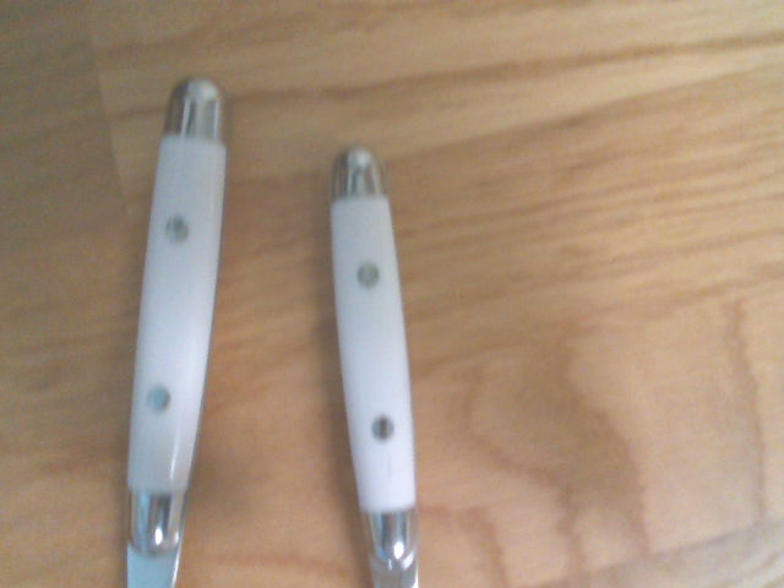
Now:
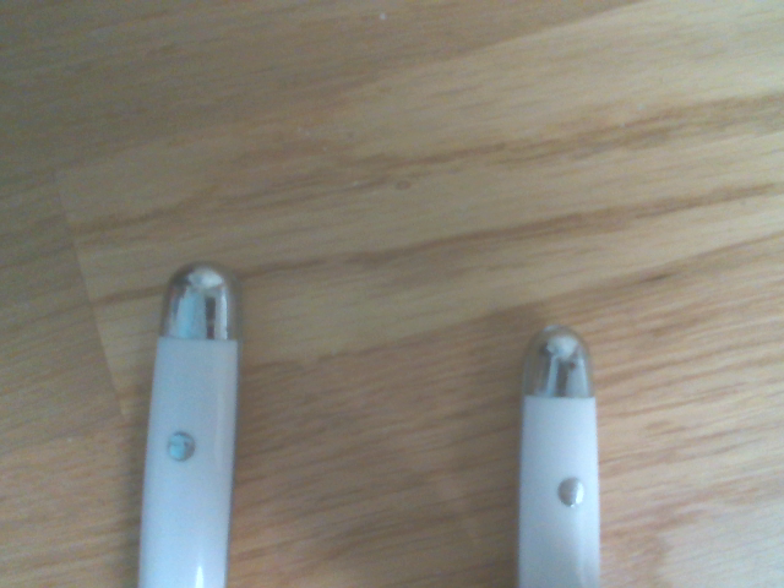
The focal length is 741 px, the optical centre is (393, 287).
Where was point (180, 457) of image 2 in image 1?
[176, 239]
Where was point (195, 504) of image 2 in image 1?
[185, 281]
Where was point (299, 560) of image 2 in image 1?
[269, 350]
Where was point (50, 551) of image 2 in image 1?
[60, 334]
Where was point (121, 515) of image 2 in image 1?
[122, 305]
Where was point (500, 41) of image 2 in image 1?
out of view
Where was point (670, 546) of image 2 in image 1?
[575, 353]
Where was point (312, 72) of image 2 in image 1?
out of view
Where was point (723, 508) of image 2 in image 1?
[620, 323]
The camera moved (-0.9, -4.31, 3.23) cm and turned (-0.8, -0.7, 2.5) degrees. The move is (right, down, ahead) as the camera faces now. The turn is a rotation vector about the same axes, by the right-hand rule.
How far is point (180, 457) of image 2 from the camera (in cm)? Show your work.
In image 1: (176, 239)
Lens distortion: small
With the camera's turn undone = (176, 239) rotated by (0.8, 0.7, -2.5) degrees = (183, 238)
Shift in y = 238 - 457 = -219 px
Pixels from centre = 238 - 287 = -49 px
Depth = (focal length · move down - pixels from centre · move ahead) / shift = (741 · (-4.31) - (-49) · 3.23) / (-219) = (-3193.71 - (-158.27)) / (-219) = -3035.44 / (-219) = 13.9 cm
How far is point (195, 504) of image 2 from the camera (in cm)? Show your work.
In image 1: (185, 281)
Lens distortion: small
With the camera's turn undone = (185, 281) rotated by (0.8, 0.7, -2.5) degrees = (194, 280)
Shift in y = 280 - 504 = -224 px
Pixels from centre = 280 - 287 = -7 px
Depth = (focal length · move down - pixels from centre · move ahead) / shift = (741 · (-4.31) - (-7) · 3.23) / (-224) = (-3193.71 - (-22.61)) / (-224) = -3171.1 / (-224) = 14.2 cm
